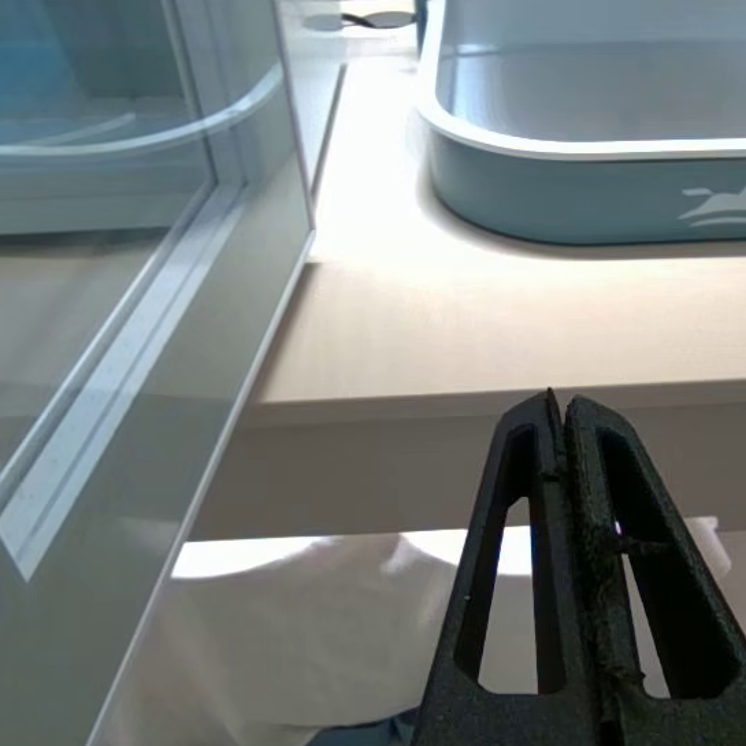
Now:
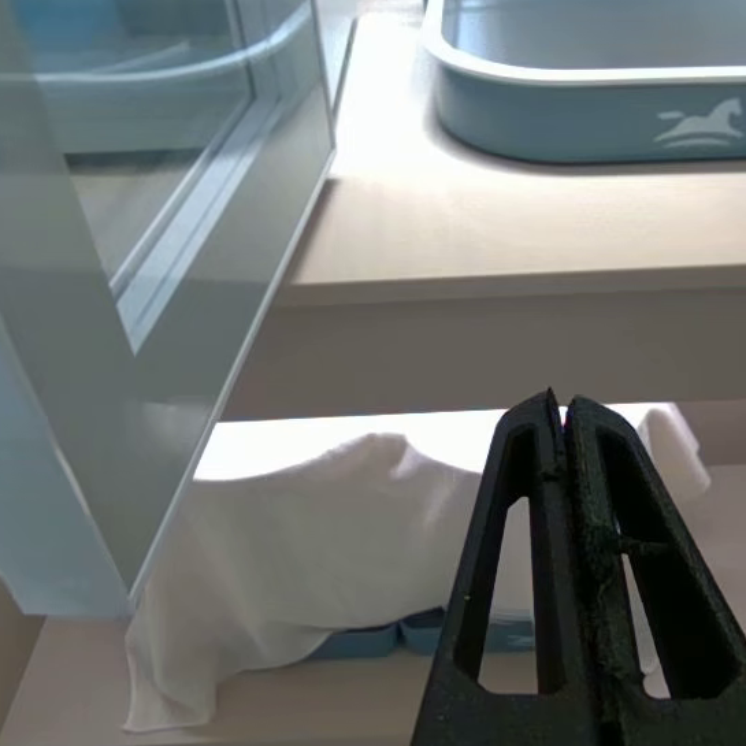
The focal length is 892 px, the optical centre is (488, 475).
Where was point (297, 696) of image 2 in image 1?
out of view
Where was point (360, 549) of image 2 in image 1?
[350, 647]
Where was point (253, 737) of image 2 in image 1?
out of view
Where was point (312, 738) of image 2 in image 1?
out of view
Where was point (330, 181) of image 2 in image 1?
[309, 265]
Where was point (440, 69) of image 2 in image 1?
[434, 134]
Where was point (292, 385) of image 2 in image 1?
[265, 506]
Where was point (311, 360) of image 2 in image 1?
[286, 481]
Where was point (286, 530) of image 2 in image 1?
[268, 628]
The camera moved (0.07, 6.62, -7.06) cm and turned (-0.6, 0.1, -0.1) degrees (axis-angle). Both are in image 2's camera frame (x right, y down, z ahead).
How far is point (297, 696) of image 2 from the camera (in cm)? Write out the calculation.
Match in image 1: out of view, so can't triangulate
Depth ≈ 86.7 cm
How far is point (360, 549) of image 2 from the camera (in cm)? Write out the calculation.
Match in image 1: (350, 647)
Lens distortion: small
With the camera's turn undone = (350, 647) rotated by (0.6, -0.1, 0.1) degrees = (348, 637)
Shift in y = 637 − 549 = 88 px
Pixels from centre = 637 − 475 = 162 px
Depth = (focal length × move down − pixels from centre × move ahead) / shift = (892 × 6.62 − 162 × (-7.06)) / 88 = (5905.04 − (-1143.72)) / 88 = 7048.76 / 88 = 80.1 cm
